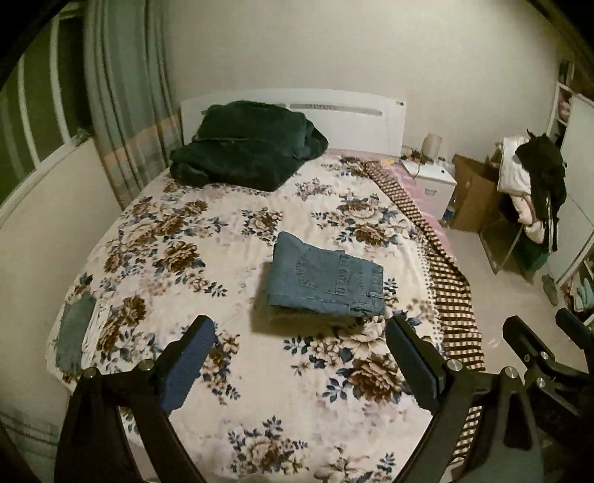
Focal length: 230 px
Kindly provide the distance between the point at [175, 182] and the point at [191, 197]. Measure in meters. 0.251 meters
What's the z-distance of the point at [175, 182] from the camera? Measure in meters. 1.189 meters
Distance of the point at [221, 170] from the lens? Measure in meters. 1.107 meters
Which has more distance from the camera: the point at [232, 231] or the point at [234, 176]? the point at [234, 176]
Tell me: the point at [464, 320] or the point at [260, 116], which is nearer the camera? the point at [464, 320]
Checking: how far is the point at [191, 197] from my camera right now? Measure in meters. 1.076 meters
